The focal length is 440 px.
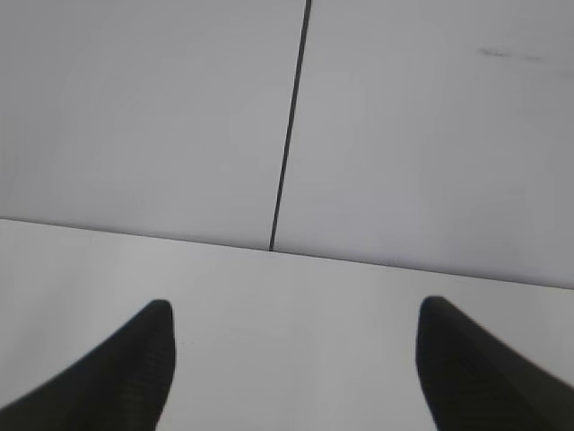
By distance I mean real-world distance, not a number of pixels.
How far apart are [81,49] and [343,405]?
1.200 feet

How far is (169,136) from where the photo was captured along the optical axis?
16.52 inches

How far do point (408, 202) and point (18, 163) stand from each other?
393mm

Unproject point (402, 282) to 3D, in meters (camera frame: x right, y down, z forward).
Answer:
(0.119, 0.084, 0.455)

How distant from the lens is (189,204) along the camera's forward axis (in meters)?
0.465

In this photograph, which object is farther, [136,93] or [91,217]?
[91,217]

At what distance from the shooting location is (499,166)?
395 millimetres

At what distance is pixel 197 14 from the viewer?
0.350m

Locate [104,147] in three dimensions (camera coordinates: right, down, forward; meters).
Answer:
(-0.178, -0.052, 0.434)

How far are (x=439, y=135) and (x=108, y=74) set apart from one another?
0.291 m

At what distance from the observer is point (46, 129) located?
1.402 ft

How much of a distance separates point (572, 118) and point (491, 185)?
3.27 inches

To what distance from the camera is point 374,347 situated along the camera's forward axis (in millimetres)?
399

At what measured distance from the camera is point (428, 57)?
0.342m

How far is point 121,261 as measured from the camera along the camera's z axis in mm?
428

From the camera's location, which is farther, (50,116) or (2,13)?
(50,116)

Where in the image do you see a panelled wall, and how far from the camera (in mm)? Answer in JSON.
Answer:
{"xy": [180, 108], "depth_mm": 400}

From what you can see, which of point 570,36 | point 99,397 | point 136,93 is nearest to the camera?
point 99,397
